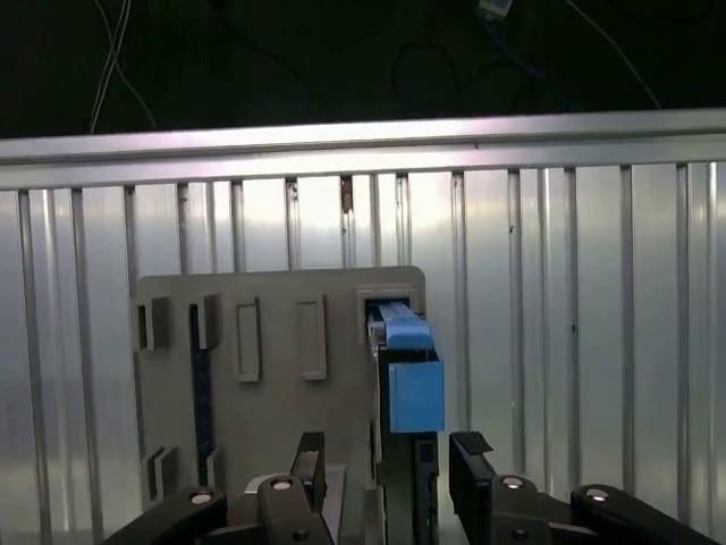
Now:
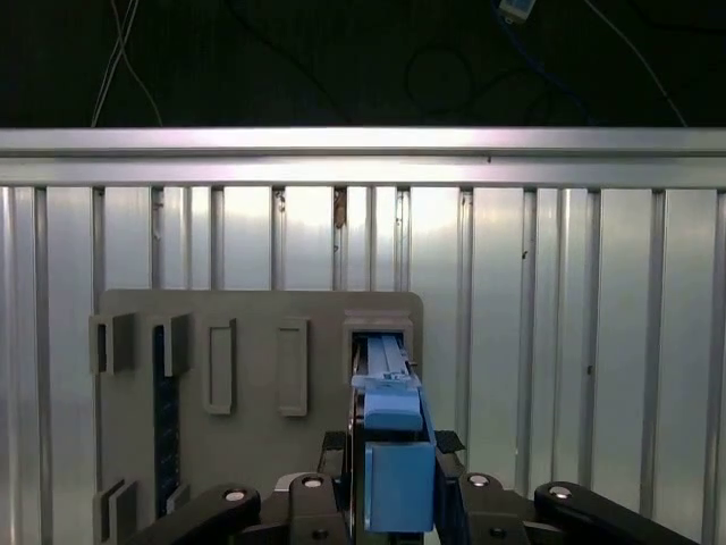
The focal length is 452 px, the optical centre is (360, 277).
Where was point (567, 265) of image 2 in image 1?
[549, 236]
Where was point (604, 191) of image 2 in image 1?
[578, 169]
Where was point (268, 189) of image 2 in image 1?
[282, 180]
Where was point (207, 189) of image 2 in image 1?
[227, 183]
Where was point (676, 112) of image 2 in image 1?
[651, 97]
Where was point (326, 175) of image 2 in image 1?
[333, 166]
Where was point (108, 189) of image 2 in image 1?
[138, 187]
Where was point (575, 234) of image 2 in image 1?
[555, 209]
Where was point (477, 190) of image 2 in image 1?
[467, 173]
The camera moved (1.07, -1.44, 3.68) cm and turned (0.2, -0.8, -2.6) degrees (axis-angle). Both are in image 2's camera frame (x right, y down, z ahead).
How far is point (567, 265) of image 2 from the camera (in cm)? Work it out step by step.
Match in image 1: (549, 236)
Lens distortion: small
Without the rotation = (549, 236) rotated by (-0.2, 0.8, 2.6) degrees = (558, 246)
Parallax in y = 246 − 265 = -19 px
Pixels from centre = 246 − 277 = -31 px
Depth = (focal length × move down − pixels from centre × move ahead) ÷ parallax = (452 × (-1.44) − (-31) × 3.68) ÷ (-19) = (-650.88 − (-114.08)) ÷ (-19) = -536.8 ÷ (-19) = 28.3 cm
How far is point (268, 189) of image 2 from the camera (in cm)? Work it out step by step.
Match in image 1: (282, 180)
Lens distortion: small
Without the rotation = (282, 180) rotated by (-0.2, 0.8, 2.6) degrees = (293, 179)
Parallax in x = 293 − 268 = 25 px
Pixels from centre = 293 − 360 = -67 px
Depth = (focal length × move right − pixels from centre × move ahead) ÷ parallax = (452 × 1.07 − (-67) × 3.68) ÷ 25 = (483.64 − (-246.56)) ÷ 25 = 730.2 ÷ 25 = 29.2 cm
